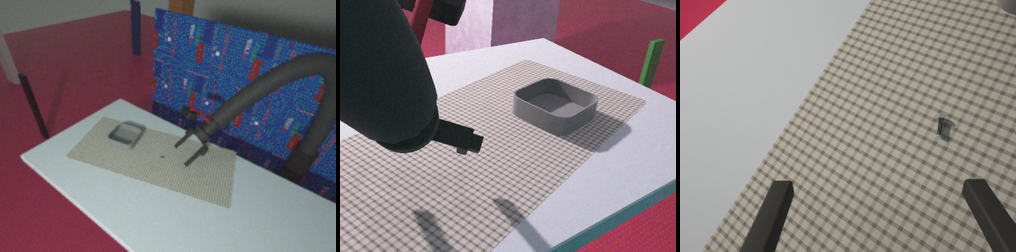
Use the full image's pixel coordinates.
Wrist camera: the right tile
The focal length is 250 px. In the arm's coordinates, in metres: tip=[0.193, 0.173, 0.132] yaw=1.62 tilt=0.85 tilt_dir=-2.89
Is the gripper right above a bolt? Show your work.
Bolt: at (940, 124)
Going straight down, the gripper lands at: (887, 194)
Error right in the image ≈ 0.047 m
Error up in the image ≈ 0.056 m
Image right, in the arm's axes = (cos(yaw), sin(yaw)) = (cos(1.62), sin(1.62)) = (-0.049, 0.999)
Image up, in the arm's axes = (-sin(yaw), cos(yaw)) = (-0.999, -0.049)
Move = error right × image right + error up × image up = 0.047 × (-0.049, 0.999) + 0.056 × (-0.999, -0.049) = (-0.058, 0.044) m
Target = tip + move = (0.193, 0.173) + (-0.058, 0.044) = (0.135, 0.217) m
Length of the move = √((-0.058)² + 0.044²) = 0.073 m
Lined up (within 0.02 m)? 0.073 ≥ 0.02, so no
